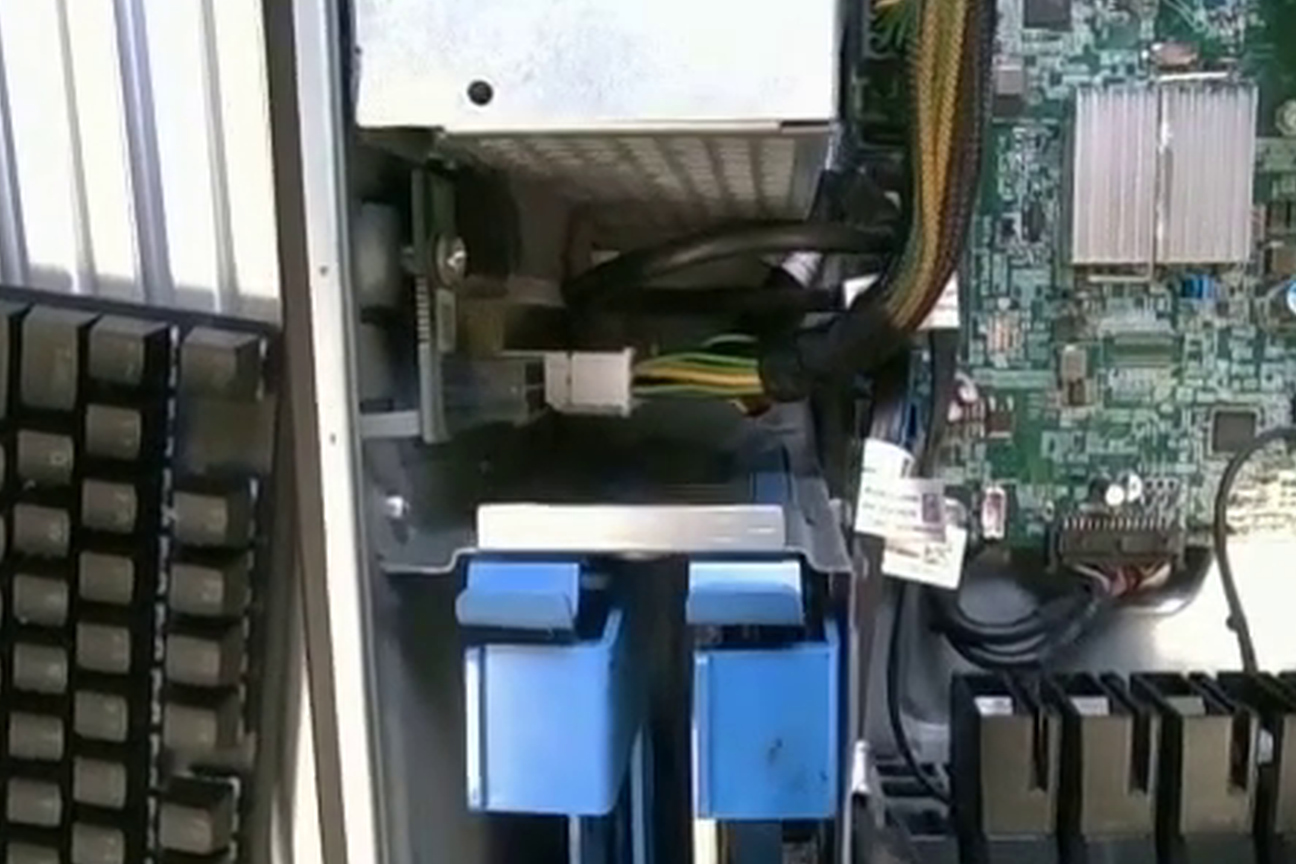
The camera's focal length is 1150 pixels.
Width of the finned silver heatsink located at x=1160, y=173 please. Answer in mm.
44 millimeters
